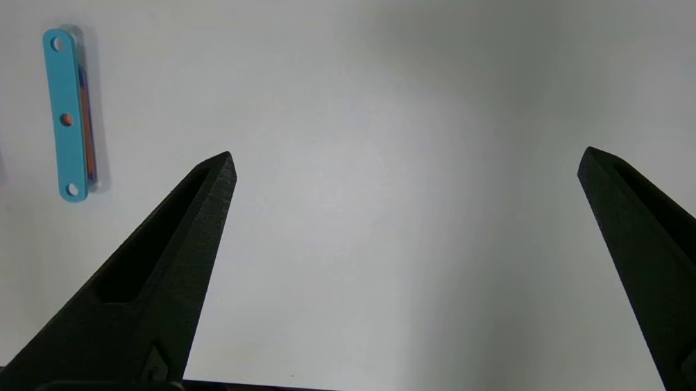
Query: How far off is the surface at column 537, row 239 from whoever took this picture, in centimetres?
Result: The surface at column 537, row 239 sits about 31.2 cm away.
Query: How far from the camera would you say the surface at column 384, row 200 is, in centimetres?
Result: 31.8 cm from the camera.
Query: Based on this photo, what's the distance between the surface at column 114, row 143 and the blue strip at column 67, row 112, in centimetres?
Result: Looks like 3.4 cm.
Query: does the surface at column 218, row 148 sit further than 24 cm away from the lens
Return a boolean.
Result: True
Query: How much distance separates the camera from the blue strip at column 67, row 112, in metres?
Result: Around 0.316 m.
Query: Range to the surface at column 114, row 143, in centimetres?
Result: The depth is 33.1 cm.
